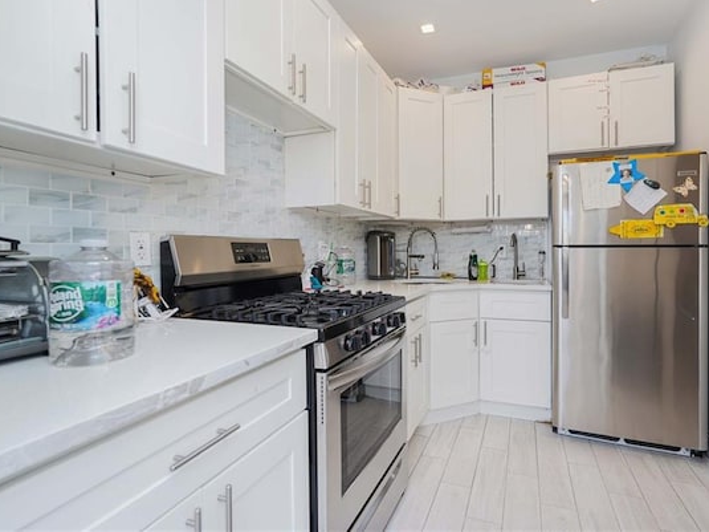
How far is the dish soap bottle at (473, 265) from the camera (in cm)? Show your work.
Edge pixels: (473, 249), (472, 280)
Physical size ≈ 25.5 cm
Size in pixels = sqrt((473 - 472)^2 + (280 - 249)^2) = 31 px
Focal length ≈ 380 px
Distance from the camera = focal length * physical size / size in pixels = 380 * 25.5 / 31 = 312.6 cm
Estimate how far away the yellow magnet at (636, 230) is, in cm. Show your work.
Edge pixels: (609, 229), (663, 229)
Physical size ≈ 30.5 cm
Size in pixels = 663 - 609 = 54 px
Distance from the camera = focal length * physical size / size in pixels = 380 * 30.5 / 54 = 214.6 cm
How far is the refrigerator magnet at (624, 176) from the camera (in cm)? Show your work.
Edge pixels: (609, 177), (645, 177)
Physical size ≈ 20.2 cm
Size in pixels = 645 - 609 = 36 px
Distance from the camera = focal length * physical size / size in pixels = 380 * 20.2 / 36 = 213.2 cm
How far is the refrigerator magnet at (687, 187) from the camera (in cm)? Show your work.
Edge pixels: (674, 192), (692, 179)
Physical size ≈ 12.1 cm
Size in pixels = sqrt((692 - 674)^2 + (192 - 179)^2) = 22 px
Distance from the camera = focal length * physical size / size in pixels = 380 * 12.1 / 22 = 209.0 cm
